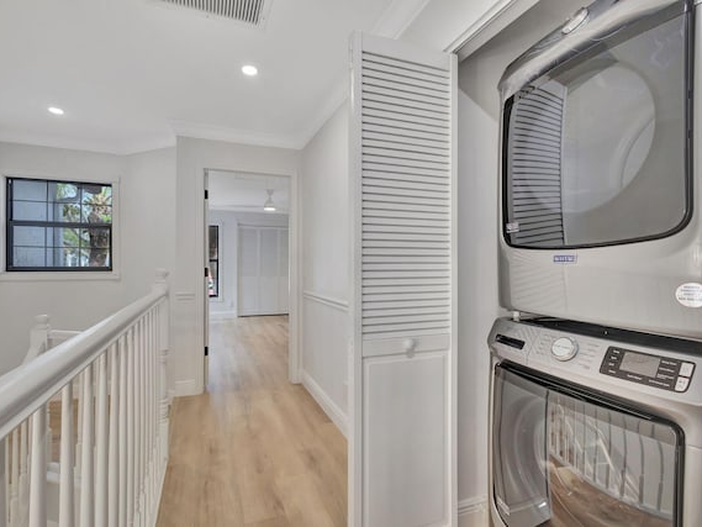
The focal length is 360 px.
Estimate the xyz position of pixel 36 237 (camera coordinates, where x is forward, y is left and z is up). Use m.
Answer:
(3.54, 3.11, 0.26)

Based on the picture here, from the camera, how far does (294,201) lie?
354 centimetres

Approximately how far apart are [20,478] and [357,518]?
4.97 ft

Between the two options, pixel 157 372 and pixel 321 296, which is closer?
pixel 157 372

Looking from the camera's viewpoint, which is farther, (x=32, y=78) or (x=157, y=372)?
(x=32, y=78)

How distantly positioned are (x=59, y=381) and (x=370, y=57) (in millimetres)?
1290

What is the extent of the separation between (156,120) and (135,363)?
2488 millimetres

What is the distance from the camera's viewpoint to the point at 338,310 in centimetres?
262

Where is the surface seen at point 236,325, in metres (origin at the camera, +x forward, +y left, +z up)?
(6.66, 2.12, -1.13)

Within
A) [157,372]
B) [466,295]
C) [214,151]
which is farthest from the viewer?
[214,151]

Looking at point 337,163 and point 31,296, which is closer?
point 337,163

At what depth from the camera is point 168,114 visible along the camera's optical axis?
9.57 feet

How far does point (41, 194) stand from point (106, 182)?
0.63 m

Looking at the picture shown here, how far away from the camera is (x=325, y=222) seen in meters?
2.88

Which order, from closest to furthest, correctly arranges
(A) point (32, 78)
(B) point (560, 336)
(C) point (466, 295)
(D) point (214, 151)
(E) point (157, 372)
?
1. (B) point (560, 336)
2. (C) point (466, 295)
3. (E) point (157, 372)
4. (A) point (32, 78)
5. (D) point (214, 151)

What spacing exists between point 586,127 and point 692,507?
3.01 feet

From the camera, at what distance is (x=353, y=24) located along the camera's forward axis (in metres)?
1.83

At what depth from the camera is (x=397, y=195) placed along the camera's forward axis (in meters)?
1.36

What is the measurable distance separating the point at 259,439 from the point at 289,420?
332 mm

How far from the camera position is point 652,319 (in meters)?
0.85

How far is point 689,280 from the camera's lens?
31.1 inches

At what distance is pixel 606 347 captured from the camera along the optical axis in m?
0.95

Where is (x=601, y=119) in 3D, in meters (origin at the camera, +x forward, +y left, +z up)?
(0.98, -0.66, 0.38)
